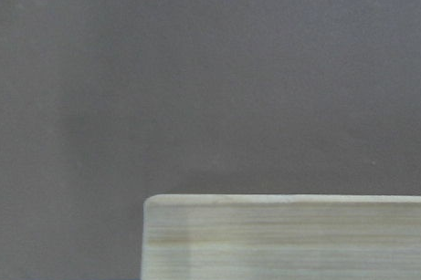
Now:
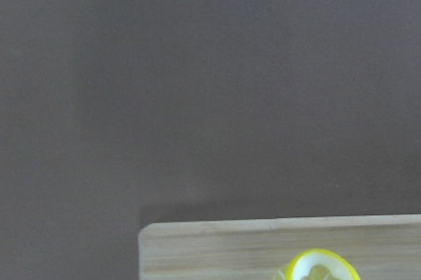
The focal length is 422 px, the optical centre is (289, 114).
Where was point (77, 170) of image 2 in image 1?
[81, 133]
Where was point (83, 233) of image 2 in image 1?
[83, 202]
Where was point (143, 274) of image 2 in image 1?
[147, 245]
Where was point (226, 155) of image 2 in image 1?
[242, 125]
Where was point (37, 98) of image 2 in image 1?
[44, 56]
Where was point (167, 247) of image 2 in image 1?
[175, 217]
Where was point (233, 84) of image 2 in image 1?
[253, 50]
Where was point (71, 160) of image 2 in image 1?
[76, 122]
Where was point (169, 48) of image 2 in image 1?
[187, 10]
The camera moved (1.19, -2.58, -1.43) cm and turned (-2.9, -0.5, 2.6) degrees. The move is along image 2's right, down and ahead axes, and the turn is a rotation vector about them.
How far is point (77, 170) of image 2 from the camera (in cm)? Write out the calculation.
Match in image 1: (81, 133)
Lens distortion: small
With the camera's turn undone = (81, 133) rotated by (2.9, 0.5, -2.6) degrees = (86, 121)
Parallax in y = 121 - 170 = -49 px
Pixels from centre = 121 - 114 = 7 px
Depth = (focal length * move down - pixels from centre * move ahead) / parallax = (422 * (-2.58) - 7 * (-1.43)) / (-49) = (-1088.76 - (-10.01)) / (-49) = -1078.75 / (-49) = 22.0 cm
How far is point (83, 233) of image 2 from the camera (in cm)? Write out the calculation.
Match in image 1: (83, 202)
Lens distortion: small
With the camera's turn undone = (83, 202) rotated by (2.9, 0.5, -2.6) degrees = (93, 189)
Parallax in y = 189 - 233 = -44 px
Pixels from centre = 189 - 114 = 75 px
Depth = (focal length * move down - pixels from centre * move ahead) / parallax = (422 * (-2.58) - 75 * (-1.43)) / (-44) = (-1088.76 - (-107.25)) / (-44) = -981.51 / (-44) = 22.3 cm
